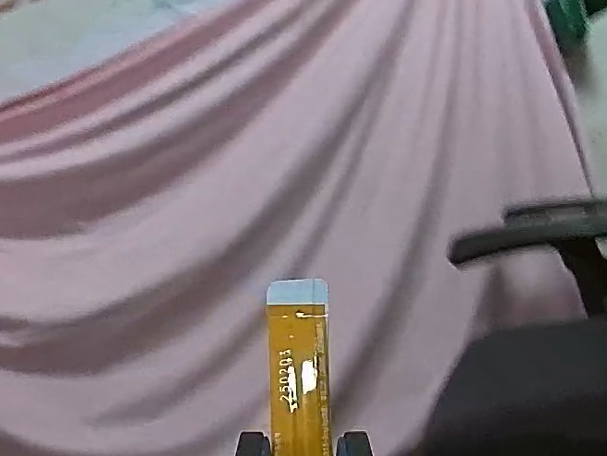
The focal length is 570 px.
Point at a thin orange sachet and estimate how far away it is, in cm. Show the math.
Position in the image: (297, 414)
Endpoints: (270, 431), (331, 430)
Apparent size = √((331 - 270)² + (431 - 430)²) = 61 px
Actual size ≈ 1.3 cm
Distance = focal length × actual size / apparent size = 570 × 1.3 / 61 = 12.1 cm
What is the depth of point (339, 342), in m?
1.02
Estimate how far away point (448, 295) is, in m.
1.02
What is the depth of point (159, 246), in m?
1.02
